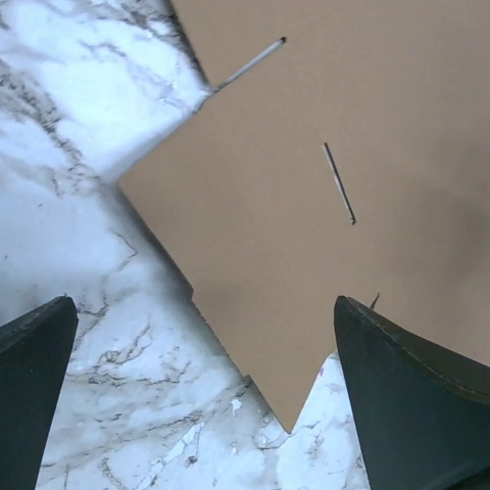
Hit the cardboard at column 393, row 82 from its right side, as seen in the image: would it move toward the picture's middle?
yes
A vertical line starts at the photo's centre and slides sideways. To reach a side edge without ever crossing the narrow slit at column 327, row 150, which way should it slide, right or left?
left
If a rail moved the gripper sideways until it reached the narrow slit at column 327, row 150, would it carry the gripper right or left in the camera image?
right
